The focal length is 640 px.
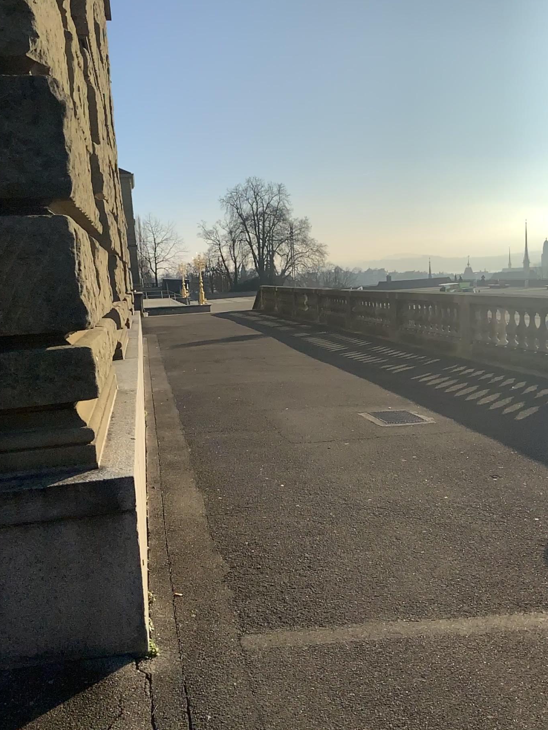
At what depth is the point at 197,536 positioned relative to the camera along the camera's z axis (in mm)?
3680

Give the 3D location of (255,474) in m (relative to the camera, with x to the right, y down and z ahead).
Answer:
(-0.13, 0.77, 4.54)

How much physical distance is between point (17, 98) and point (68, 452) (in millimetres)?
1349

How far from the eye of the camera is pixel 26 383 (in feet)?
7.99

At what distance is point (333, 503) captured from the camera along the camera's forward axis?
403cm

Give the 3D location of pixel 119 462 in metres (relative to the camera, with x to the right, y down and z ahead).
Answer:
(-0.64, 0.40, 2.66)

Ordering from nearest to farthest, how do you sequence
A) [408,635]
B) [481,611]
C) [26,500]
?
[26,500]
[408,635]
[481,611]

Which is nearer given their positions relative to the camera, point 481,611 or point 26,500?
point 26,500

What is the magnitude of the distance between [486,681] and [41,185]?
2460 millimetres

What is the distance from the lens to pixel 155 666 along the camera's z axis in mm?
2490

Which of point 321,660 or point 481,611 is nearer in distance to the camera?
point 321,660

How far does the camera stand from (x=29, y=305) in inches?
95.7

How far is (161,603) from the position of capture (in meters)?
3.09

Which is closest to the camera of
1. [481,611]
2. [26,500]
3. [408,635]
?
[26,500]

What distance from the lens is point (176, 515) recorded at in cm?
399

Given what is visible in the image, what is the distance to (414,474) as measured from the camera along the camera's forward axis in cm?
448

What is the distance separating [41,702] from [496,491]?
2.99 m

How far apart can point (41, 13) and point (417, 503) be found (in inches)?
128

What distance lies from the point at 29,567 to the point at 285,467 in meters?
2.46

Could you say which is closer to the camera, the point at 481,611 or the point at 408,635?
the point at 408,635

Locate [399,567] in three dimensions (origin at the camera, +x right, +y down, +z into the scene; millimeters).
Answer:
(636, 1024, 3254)

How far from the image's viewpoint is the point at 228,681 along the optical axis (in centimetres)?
235

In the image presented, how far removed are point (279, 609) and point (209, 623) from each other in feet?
1.03
